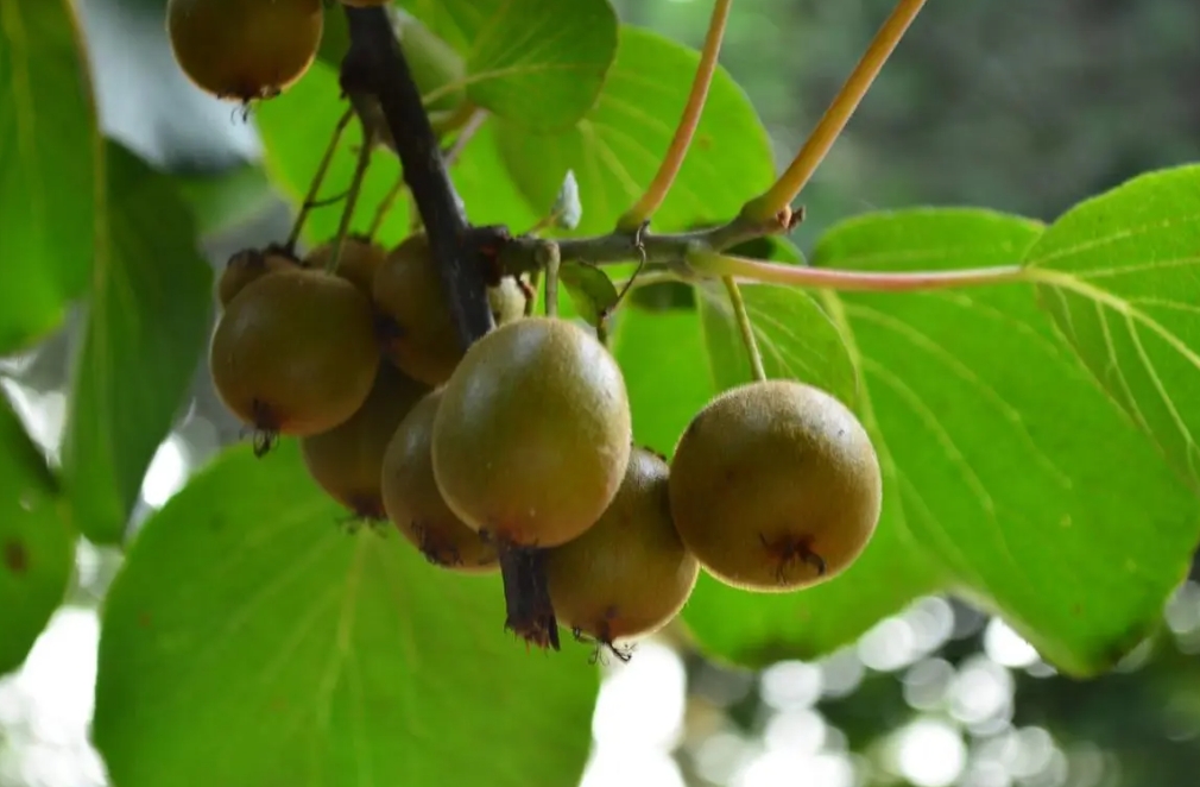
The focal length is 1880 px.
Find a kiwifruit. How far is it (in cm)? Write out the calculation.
Position in the image: (531, 433)
Endpoints: (510, 543), (556, 320)
Apparent span = √((556 - 510)² + (543 - 320)²) = 228 px
True span ≈ 4.3 cm
Depth = focal length × true span / apparent span = 1880 × 4.3 / 228 = 35.5 cm
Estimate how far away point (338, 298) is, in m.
0.43
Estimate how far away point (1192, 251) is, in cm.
45.6
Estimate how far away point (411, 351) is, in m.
0.42
